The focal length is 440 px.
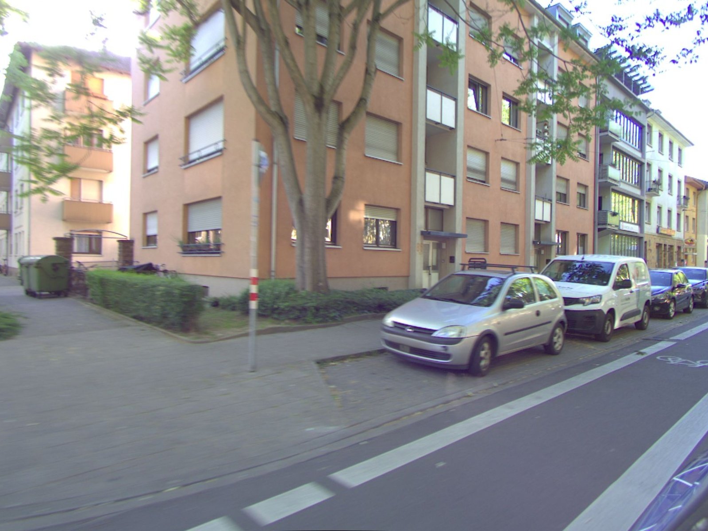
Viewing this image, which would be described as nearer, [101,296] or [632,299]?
[632,299]

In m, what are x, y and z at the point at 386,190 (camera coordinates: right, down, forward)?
(1.09, -2.42, 14.82)

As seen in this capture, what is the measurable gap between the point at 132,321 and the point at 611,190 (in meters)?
30.5

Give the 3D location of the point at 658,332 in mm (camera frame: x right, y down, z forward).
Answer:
(7288, 1545, 10893)

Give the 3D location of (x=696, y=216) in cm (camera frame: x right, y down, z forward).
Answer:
(3597, -500, 4783)

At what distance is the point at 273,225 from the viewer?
11.6 metres

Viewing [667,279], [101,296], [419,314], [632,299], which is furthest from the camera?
[667,279]

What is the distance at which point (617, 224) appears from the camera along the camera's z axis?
2875 centimetres

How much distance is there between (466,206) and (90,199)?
66.8ft

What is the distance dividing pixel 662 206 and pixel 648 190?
15.5ft

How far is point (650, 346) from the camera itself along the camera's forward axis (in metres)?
8.76

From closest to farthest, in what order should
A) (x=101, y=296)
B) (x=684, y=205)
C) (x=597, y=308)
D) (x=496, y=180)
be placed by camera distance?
1. (x=597, y=308)
2. (x=101, y=296)
3. (x=496, y=180)
4. (x=684, y=205)

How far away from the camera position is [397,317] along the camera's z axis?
6.68 m

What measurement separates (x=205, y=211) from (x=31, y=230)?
14585mm

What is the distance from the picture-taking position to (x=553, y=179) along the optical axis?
23309mm

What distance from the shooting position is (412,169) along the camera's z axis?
15668 millimetres

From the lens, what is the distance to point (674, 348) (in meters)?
8.51

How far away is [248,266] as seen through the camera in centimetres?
1155

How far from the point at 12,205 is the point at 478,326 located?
34584mm

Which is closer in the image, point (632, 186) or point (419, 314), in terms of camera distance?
point (419, 314)

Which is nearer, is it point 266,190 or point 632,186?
point 266,190

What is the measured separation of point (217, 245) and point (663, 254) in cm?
4153

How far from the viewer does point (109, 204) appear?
939 inches
